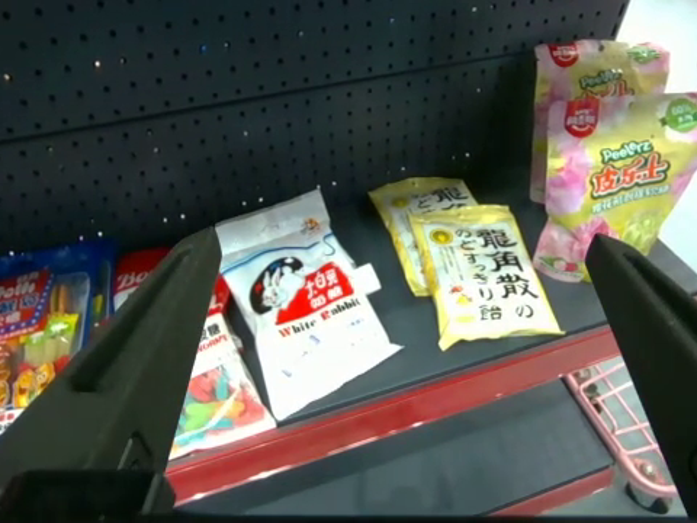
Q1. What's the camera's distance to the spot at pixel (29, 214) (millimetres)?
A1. 529 millimeters

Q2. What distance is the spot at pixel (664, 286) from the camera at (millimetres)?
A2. 101 millimeters

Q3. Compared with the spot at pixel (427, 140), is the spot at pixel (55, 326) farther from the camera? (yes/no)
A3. No

